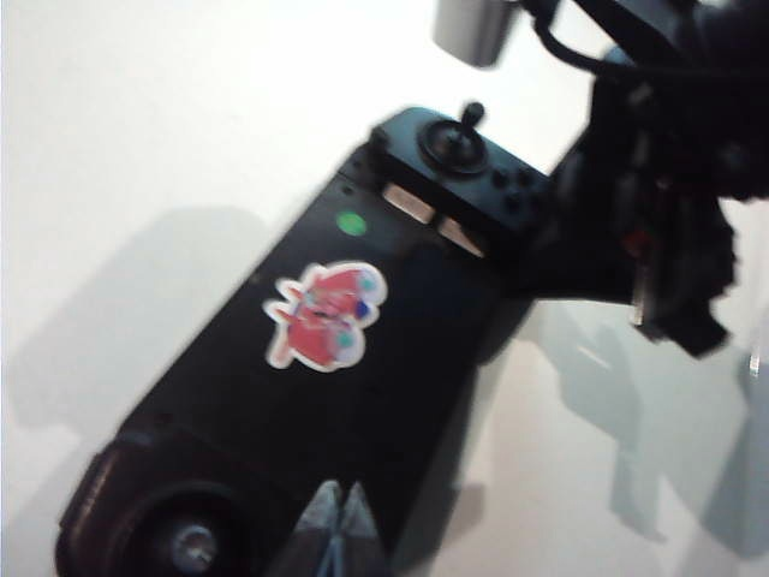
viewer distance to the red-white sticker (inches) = 7
